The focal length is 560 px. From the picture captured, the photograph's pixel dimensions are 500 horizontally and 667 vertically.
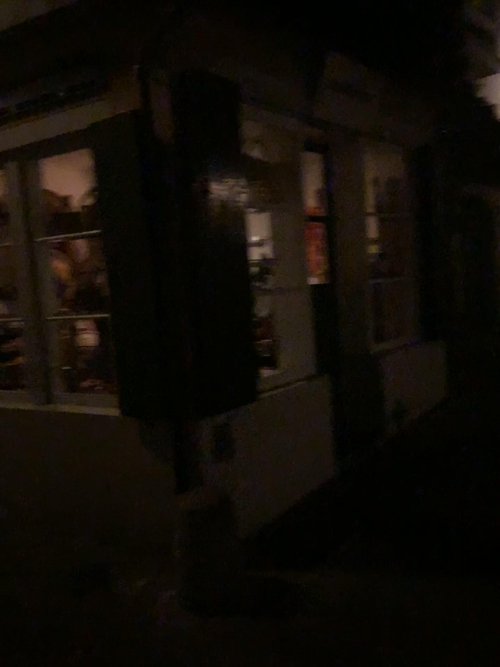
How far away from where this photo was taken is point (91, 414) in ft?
10.5

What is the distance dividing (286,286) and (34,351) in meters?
1.79

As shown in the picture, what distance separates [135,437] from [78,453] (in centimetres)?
43

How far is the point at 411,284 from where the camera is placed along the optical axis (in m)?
4.86

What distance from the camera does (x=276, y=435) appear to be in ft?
11.9

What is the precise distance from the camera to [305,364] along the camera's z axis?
4.14m

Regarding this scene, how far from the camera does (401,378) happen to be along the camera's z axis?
180 inches

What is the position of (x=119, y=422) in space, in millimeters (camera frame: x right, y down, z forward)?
(-735, 546, 3166)

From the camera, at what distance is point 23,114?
3.11 m

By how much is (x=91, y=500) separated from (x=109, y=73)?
2.32 metres

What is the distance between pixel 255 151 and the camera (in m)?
3.86

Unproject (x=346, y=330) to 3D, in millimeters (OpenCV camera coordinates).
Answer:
(793, 38, 4523)

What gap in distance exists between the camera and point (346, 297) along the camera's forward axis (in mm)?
4508

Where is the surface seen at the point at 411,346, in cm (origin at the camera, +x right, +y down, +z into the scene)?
(139, 17, 475)

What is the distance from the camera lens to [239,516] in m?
3.11
